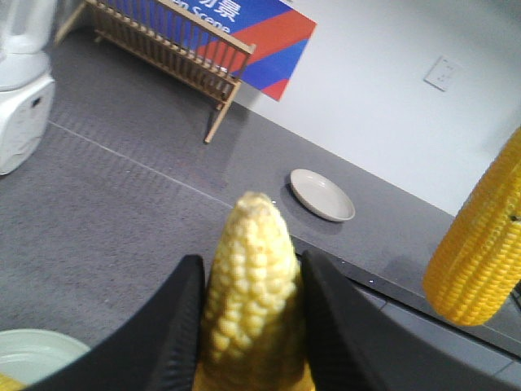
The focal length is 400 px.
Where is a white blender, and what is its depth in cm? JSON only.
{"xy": [26, 19], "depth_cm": 57.4}
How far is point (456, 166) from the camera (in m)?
1.418
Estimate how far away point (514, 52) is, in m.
1.209
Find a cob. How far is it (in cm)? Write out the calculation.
Location: (252, 323)
Edges: (207, 291), (302, 291)
Size in pixels = 302 − 207 = 95 px
True size ≈ 2.6 cm
Depth = focal length × true size / size in pixels = 400 × 2.6 / 95 = 10.9 cm
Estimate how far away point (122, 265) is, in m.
0.611
